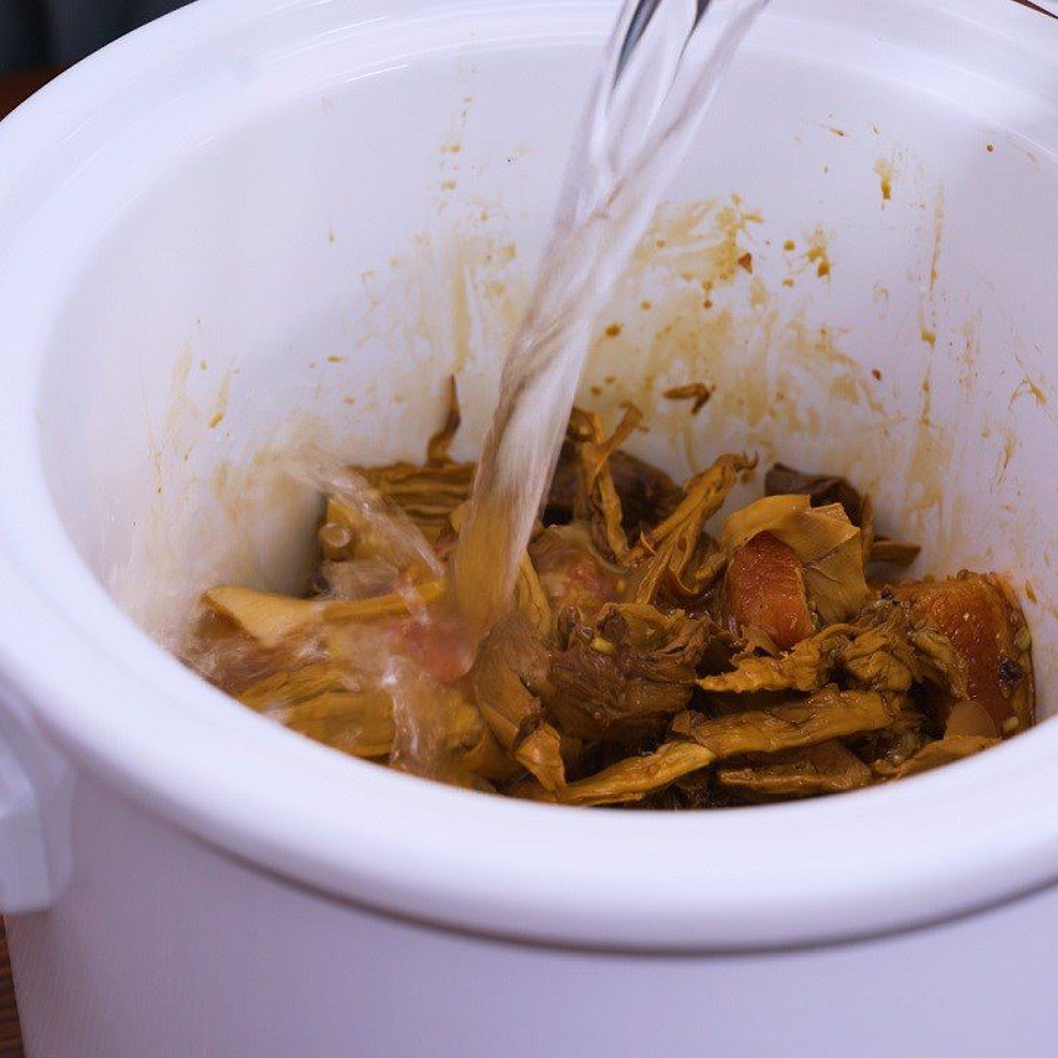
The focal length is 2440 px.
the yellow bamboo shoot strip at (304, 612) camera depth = 459 millimeters
